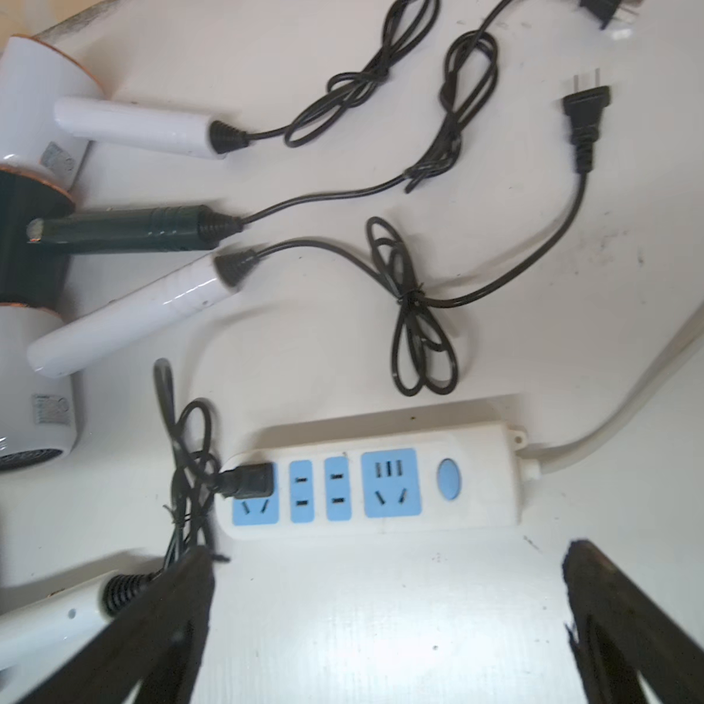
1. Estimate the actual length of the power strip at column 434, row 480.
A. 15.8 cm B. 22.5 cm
A
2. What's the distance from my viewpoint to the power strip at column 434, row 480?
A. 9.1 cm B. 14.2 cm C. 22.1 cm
C
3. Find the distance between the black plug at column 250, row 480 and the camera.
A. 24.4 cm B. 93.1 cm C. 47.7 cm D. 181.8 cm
A
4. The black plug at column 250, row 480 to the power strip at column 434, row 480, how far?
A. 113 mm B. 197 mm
A
